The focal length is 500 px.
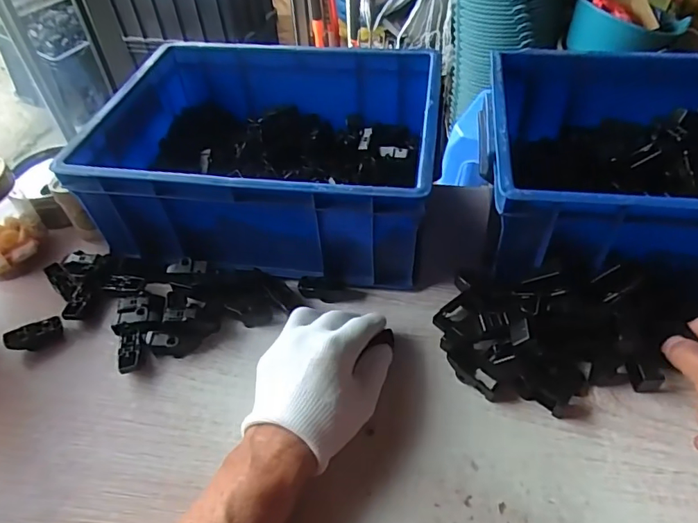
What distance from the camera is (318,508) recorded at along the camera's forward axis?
35.3 centimetres

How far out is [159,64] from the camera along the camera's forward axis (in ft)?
1.941

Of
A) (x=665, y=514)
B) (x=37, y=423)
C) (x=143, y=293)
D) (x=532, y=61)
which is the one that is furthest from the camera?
(x=532, y=61)

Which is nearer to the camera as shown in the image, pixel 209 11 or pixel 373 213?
pixel 373 213

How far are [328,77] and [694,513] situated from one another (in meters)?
0.540

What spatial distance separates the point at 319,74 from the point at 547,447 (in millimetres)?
465

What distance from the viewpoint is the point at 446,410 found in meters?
0.407

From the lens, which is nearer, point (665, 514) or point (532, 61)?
point (665, 514)

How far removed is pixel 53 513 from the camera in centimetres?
36.7

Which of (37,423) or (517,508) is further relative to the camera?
(37,423)

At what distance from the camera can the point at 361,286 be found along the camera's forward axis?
1.594 ft

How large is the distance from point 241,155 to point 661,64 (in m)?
0.474

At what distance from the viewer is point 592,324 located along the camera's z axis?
408 mm

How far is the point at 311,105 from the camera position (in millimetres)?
623

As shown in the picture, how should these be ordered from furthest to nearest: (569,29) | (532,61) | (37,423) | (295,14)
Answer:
(295,14) > (569,29) > (532,61) > (37,423)

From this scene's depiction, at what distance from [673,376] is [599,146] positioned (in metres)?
0.268

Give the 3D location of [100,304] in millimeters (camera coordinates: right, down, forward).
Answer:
(-243, 42, 487)

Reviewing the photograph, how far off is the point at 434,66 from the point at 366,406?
374mm

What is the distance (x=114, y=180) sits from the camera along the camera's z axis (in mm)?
441

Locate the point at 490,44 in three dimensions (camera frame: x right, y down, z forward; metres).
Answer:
(0.402, -0.618, 1.417)

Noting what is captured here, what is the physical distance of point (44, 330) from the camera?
470mm

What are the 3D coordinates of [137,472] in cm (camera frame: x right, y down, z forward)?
(-16.3, 16.3, 38.4)

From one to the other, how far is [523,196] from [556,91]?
0.852 ft
